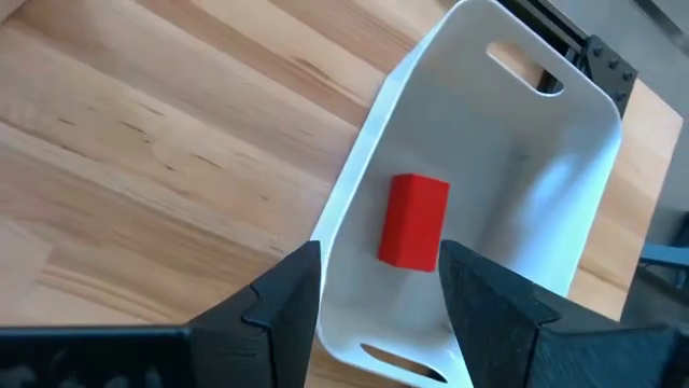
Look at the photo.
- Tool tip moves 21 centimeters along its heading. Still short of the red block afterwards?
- Nope
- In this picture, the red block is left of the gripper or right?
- Right
